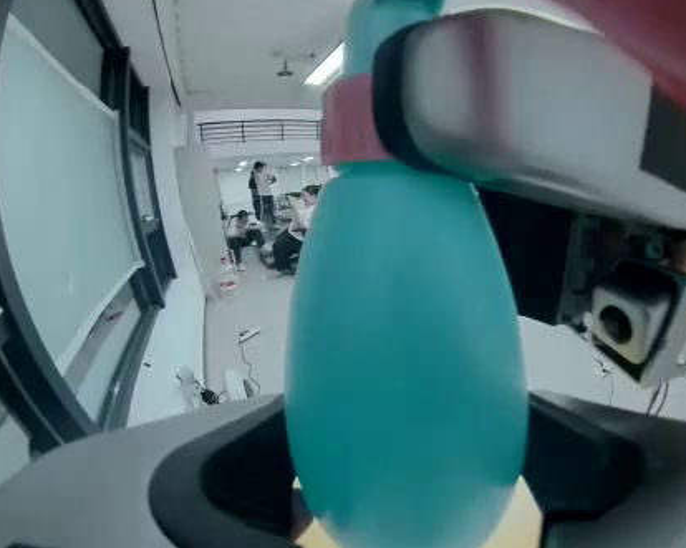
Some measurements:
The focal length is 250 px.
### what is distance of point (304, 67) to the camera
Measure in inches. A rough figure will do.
Approximately 116 in.

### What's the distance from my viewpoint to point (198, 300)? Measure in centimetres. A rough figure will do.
268 cm from the camera.

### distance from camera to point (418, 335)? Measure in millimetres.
About 60 mm from the camera.

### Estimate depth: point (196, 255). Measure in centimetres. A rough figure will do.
I'd estimate 291 cm.

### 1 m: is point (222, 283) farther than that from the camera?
Yes.

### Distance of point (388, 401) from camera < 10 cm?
Yes.

